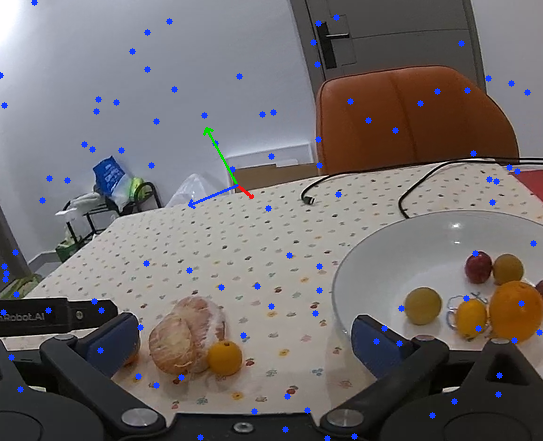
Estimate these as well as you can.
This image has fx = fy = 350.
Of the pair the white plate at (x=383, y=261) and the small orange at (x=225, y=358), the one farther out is the white plate.
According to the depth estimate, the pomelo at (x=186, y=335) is 9.6 inches from the camera.
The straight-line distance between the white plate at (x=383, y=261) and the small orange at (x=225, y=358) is 5.8 inches.
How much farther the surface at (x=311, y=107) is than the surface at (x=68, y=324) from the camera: 58.1 inches.
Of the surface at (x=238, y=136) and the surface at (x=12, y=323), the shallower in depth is the surface at (x=12, y=323).
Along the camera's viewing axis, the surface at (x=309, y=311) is 11.0 inches out.
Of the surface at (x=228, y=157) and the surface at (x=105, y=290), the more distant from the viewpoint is the surface at (x=228, y=157).
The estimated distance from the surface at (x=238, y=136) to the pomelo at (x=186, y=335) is 63.7 inches.
